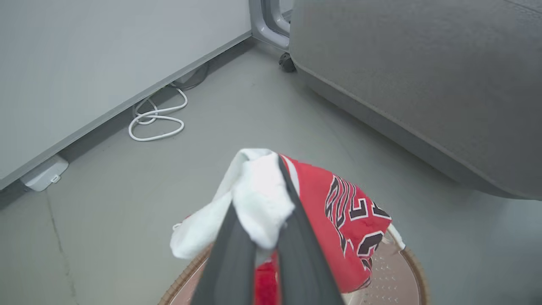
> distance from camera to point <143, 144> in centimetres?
53.8 cm
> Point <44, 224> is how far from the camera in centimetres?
43.1 cm
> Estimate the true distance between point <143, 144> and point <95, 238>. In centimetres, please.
23.6 cm
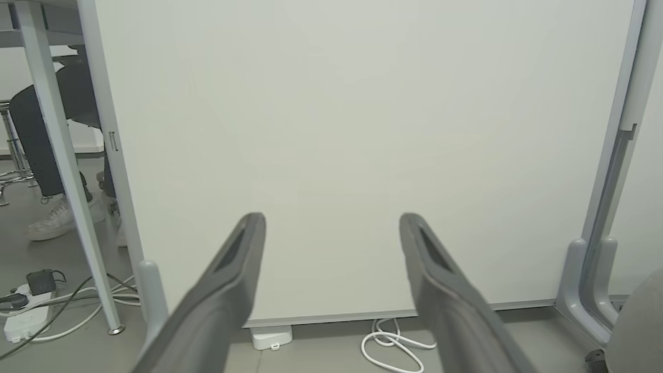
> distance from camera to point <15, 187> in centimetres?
213.4 cm
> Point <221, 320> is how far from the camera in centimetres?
7.3 cm
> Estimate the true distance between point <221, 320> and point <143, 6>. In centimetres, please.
67.2 cm
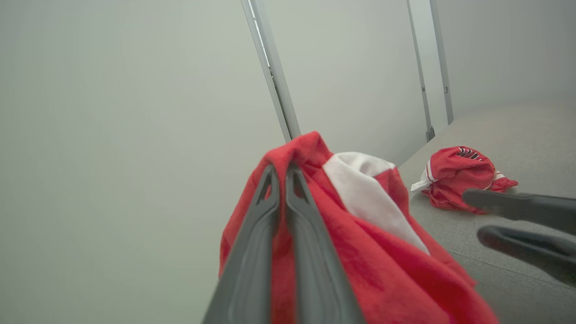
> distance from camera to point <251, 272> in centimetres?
5.7 cm
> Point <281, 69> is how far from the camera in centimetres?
73.7 cm
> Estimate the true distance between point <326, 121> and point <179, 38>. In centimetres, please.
56.7 cm
